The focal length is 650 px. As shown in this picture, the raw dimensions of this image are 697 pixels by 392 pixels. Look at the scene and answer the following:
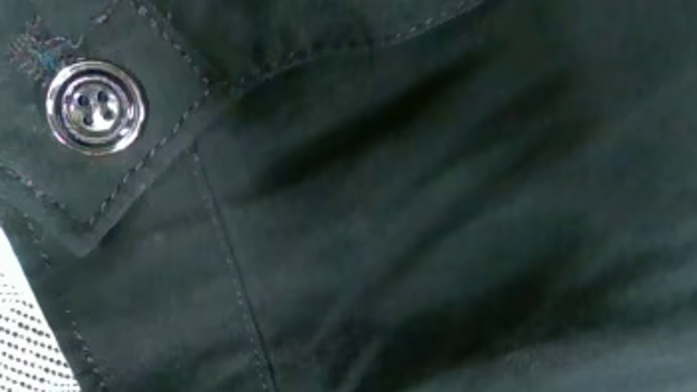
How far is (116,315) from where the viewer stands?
0.125m

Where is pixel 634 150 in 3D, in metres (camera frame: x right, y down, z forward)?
(0.067, -0.011, 0.165)

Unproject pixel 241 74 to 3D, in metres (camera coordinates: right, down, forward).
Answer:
(-0.019, -0.022, 0.116)

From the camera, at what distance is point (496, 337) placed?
0.566 feet

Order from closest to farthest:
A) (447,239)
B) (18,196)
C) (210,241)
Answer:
1. (18,196)
2. (210,241)
3. (447,239)

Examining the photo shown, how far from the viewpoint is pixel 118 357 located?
12.8 cm

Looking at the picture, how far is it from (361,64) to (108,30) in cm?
4.7

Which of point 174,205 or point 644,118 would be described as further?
point 644,118

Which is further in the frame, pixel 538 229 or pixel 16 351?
pixel 538 229

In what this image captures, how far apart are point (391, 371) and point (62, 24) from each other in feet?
0.363

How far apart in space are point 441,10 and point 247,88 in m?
0.040

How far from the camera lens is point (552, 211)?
16.3 cm

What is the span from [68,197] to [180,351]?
44mm

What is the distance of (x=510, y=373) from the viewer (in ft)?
0.577

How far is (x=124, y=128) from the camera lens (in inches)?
4.27

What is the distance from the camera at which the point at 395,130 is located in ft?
0.445

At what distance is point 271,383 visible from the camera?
0.150 metres

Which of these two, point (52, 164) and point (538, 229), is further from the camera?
point (538, 229)

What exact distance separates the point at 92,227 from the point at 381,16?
6.6cm

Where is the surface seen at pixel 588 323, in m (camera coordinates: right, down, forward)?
(0.063, 0.034, 0.181)

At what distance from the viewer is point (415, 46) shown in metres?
0.129

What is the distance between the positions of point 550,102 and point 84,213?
3.98 inches

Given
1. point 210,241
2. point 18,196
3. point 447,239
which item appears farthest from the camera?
point 447,239
